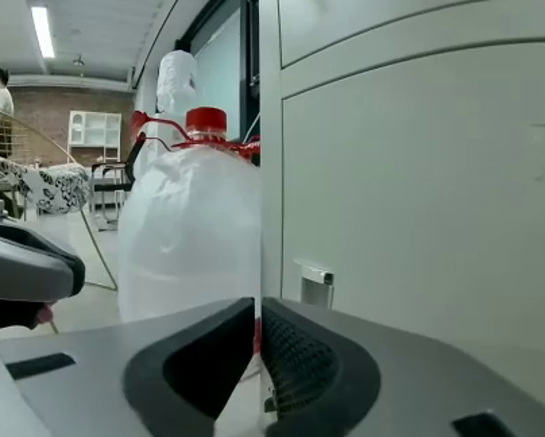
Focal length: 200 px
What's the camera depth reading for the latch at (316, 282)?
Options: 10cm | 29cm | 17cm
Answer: 17cm
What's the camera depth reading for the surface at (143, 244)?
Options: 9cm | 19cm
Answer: 19cm
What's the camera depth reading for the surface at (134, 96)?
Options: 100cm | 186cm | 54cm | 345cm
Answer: 345cm
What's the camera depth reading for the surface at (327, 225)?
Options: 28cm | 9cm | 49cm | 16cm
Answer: 16cm
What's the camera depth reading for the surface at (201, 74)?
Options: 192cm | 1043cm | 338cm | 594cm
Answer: 192cm
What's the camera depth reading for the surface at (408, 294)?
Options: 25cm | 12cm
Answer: 12cm
